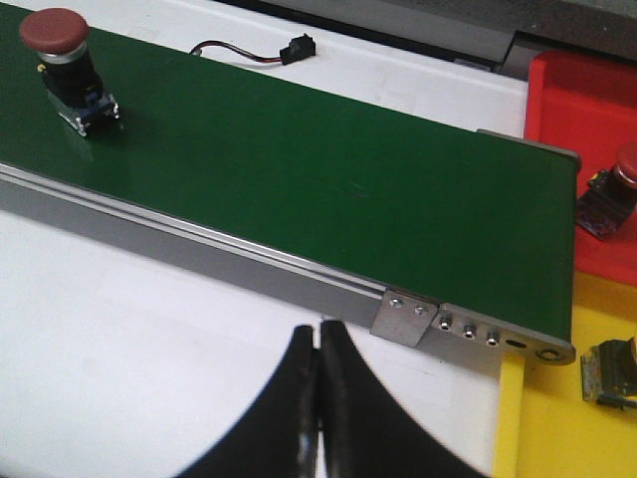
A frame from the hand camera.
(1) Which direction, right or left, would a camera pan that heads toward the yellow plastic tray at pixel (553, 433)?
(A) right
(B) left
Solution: (A) right
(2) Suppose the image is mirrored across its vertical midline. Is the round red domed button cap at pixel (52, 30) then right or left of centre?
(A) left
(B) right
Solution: (B) right
